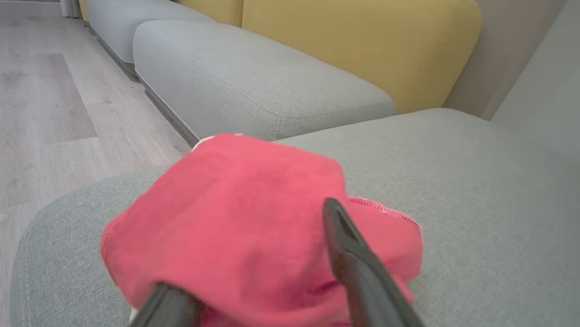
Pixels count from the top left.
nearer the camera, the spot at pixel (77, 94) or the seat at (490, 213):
seat at (490, 213)
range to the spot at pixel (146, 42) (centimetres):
111.7
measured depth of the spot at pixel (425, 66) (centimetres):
92.0
